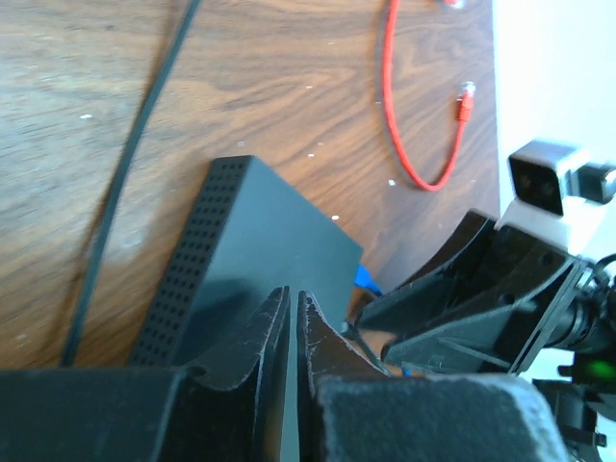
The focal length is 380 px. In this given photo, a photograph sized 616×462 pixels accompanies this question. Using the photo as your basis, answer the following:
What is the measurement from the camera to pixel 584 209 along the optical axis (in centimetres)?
23.8

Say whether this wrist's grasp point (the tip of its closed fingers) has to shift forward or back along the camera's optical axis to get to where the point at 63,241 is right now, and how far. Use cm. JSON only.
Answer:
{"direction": "back", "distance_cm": 3.1}

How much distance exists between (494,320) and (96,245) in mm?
218

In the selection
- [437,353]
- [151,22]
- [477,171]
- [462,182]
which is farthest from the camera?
[477,171]

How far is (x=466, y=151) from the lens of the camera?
1.488 ft

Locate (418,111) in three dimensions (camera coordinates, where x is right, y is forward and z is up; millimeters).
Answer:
(92, 330, 109)

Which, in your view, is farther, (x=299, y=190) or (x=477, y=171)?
(x=477, y=171)

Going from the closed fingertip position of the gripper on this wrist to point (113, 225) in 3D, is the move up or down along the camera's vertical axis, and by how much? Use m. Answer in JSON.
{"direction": "up", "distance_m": 0.027}

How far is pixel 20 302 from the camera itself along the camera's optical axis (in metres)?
0.11

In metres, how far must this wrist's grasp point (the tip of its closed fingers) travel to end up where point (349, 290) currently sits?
0.07

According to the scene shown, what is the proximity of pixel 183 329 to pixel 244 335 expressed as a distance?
0.04 metres

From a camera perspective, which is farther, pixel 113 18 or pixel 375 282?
pixel 375 282

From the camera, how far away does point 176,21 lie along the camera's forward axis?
143mm

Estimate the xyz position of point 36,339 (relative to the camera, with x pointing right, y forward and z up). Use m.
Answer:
(-0.085, 0.113, -0.032)

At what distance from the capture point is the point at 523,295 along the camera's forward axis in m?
0.21

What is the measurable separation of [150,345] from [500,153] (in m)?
0.63

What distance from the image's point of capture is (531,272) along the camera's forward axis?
219 millimetres

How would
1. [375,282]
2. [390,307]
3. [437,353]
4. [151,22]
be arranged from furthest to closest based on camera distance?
[375,282]
[390,307]
[437,353]
[151,22]

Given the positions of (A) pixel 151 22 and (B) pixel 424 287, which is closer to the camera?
(A) pixel 151 22

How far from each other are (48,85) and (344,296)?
0.16 m

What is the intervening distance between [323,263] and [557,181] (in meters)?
0.16

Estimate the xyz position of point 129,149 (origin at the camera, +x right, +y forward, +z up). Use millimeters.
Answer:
(-65, 132, 30)

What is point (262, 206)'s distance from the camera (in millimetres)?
151

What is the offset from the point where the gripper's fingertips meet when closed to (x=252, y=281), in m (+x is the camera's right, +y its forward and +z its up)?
(-0.016, 0.001, 0.006)

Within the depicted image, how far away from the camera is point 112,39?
0.411ft

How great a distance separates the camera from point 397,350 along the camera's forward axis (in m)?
0.22
